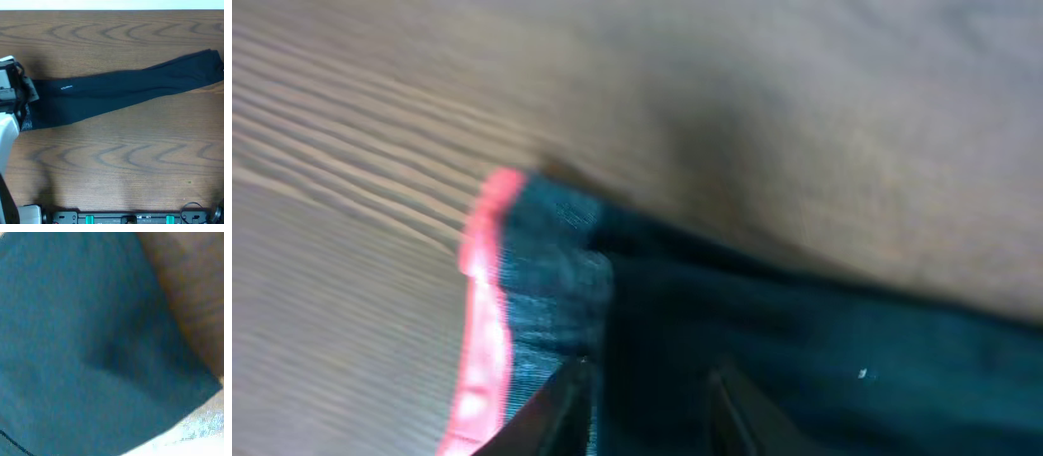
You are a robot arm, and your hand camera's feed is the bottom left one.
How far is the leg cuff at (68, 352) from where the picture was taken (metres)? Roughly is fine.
About 0.16 m.

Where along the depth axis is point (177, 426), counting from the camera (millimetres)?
About 146 mm.

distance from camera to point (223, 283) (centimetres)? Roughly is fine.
About 14 cm.

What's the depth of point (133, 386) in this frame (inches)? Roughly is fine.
About 6 in.

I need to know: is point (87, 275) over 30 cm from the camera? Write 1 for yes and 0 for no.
0

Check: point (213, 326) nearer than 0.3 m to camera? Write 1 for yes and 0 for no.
1

